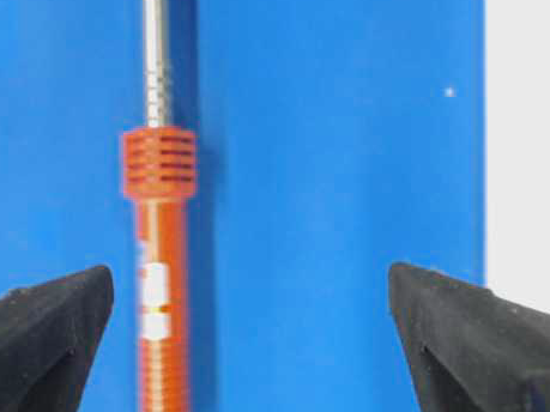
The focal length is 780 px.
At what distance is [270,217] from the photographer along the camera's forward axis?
0.919 ft

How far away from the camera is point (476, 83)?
0.955 ft

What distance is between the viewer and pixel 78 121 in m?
0.28

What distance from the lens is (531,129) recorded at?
29.1 centimetres

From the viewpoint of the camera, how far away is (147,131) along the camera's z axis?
0.26 metres

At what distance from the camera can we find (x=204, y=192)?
27.9 centimetres

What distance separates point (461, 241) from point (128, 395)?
0.13m

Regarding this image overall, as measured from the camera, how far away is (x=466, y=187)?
0.943 feet

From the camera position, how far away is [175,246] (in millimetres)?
258

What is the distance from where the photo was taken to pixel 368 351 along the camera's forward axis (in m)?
0.28

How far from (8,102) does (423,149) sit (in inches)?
5.89

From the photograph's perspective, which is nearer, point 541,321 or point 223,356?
point 541,321

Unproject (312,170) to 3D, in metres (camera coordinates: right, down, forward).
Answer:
(0.013, -0.013, 0.283)

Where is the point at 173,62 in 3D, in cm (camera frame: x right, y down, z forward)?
(-3.7, -5.1, 28.1)

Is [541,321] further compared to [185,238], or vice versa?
[185,238]

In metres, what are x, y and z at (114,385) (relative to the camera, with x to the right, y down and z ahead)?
(-0.056, 0.063, 0.270)

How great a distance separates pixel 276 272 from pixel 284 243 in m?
0.01

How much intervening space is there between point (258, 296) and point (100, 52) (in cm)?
10.4

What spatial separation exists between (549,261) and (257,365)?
0.372 ft

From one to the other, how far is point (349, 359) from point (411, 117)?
9.1 centimetres
